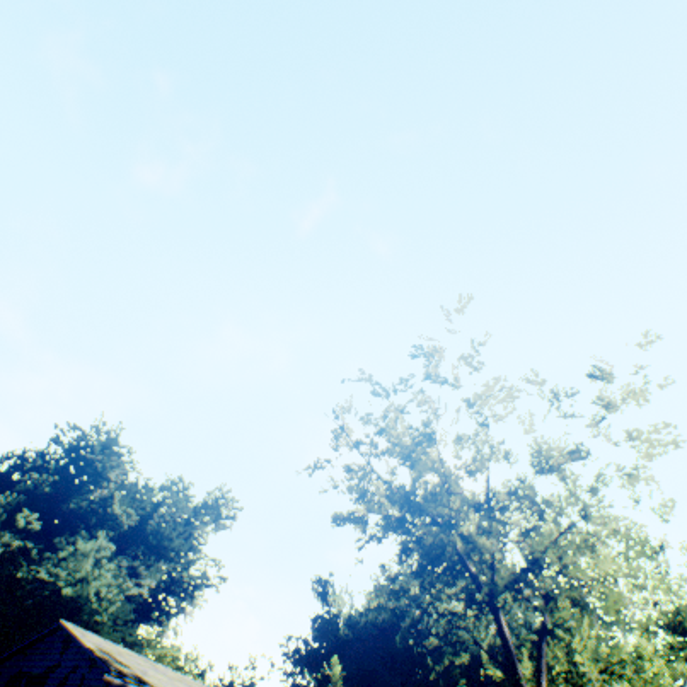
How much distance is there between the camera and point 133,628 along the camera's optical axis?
39124 millimetres

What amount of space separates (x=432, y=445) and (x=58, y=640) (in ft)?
69.9

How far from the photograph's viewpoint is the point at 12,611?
4212 centimetres

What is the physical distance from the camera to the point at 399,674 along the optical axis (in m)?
64.3

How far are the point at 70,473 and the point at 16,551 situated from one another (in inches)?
299

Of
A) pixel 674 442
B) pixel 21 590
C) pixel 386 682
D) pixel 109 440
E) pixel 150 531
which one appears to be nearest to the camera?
pixel 674 442

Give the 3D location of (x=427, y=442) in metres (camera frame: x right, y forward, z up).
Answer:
(3.55, 23.31, -4.34)

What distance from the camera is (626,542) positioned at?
17.9m

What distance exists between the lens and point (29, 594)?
37599 mm

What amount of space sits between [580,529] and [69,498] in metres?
39.3

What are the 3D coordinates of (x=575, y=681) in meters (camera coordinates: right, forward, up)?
(8.75, 20.66, -12.87)

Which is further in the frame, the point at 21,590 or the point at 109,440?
the point at 109,440

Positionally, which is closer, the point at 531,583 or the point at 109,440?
the point at 531,583

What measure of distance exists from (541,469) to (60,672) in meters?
24.0

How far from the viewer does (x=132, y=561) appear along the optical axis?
136 ft

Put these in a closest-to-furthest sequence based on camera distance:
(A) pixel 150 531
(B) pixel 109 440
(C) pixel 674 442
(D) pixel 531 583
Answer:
(C) pixel 674 442
(D) pixel 531 583
(A) pixel 150 531
(B) pixel 109 440

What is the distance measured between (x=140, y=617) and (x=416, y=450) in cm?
3130

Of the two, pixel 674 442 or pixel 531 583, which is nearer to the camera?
pixel 674 442

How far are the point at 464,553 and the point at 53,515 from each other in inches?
1427

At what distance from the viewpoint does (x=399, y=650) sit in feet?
209

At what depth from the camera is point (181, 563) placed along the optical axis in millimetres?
45828

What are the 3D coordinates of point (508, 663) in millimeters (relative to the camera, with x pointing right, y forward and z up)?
(6506, 21493, -12745)

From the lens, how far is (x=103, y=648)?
25.8 metres
